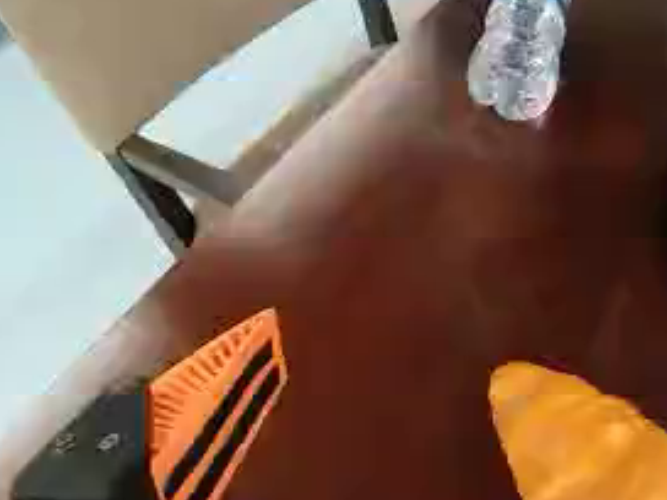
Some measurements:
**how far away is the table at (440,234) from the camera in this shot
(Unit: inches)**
13.7 inches

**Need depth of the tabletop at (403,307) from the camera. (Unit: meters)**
0.320 meters

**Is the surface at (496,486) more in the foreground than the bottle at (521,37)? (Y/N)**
Y

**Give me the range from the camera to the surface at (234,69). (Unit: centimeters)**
174.6 centimeters

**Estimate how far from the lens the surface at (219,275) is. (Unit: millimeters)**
351 millimeters

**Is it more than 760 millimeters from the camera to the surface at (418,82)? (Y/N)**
N

